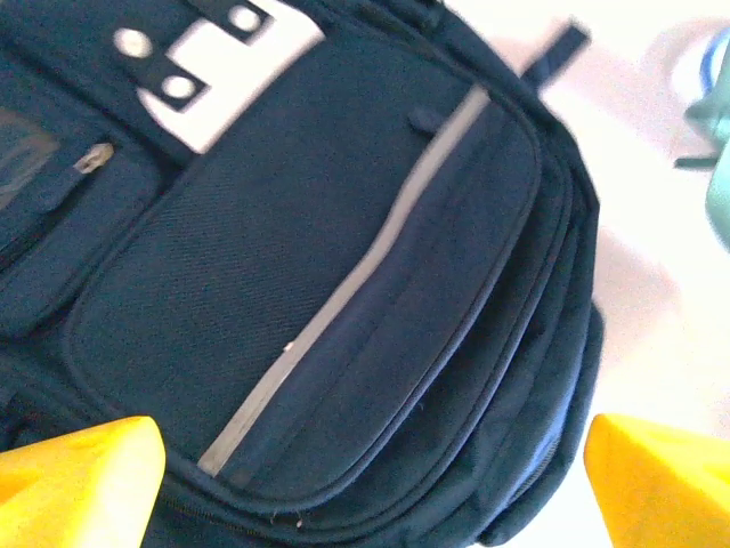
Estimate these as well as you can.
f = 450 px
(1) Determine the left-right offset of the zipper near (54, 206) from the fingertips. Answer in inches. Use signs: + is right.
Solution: -6.4
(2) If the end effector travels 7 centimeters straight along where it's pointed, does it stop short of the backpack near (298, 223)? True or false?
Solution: True
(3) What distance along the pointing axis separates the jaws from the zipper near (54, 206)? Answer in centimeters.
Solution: 14.6
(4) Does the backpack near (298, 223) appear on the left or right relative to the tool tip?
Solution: left
